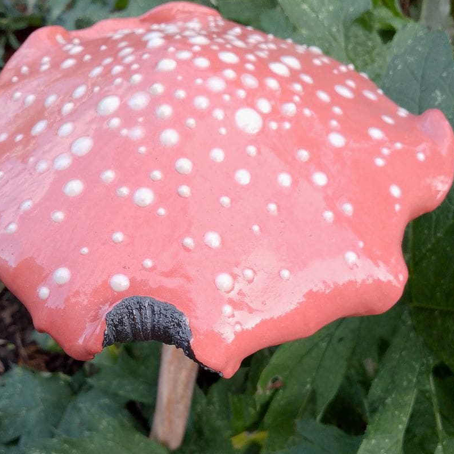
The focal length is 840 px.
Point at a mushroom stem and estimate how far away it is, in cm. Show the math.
Location: (173, 397)
Opposite edges: (168, 447), (178, 348)
Size in pixels = √((178 - 168)² + (447 - 348)²) = 100 px
Physical size ≈ 5.7 cm
Depth = focal length × physical size / size in pixels = 840 × 5.7 / 100 = 47.9 cm
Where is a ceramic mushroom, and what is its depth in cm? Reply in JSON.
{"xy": [194, 186], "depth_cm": 32.2}
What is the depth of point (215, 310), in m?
0.309
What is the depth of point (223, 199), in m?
0.322
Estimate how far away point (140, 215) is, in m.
0.319
